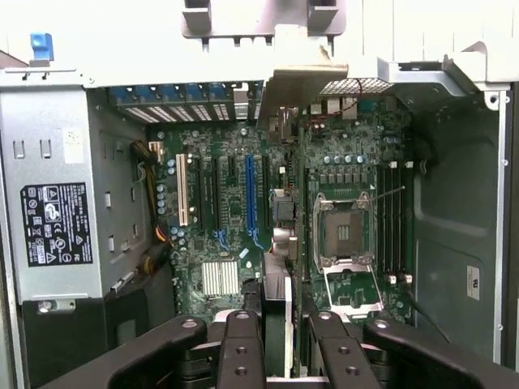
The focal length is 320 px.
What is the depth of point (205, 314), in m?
0.405
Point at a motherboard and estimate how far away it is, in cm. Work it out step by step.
Pixel: (238, 190)
Opposite edges: (159, 218), (411, 208)
Size in pixels = √((411 - 159)² + (218 - 208)²) = 252 px
Real size ≈ 31.8 cm
Depth = focal length × real size / size in pixels = 320 × 31.8 / 252 = 40.4 cm
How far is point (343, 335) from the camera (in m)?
0.096
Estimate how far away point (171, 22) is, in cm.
39.7
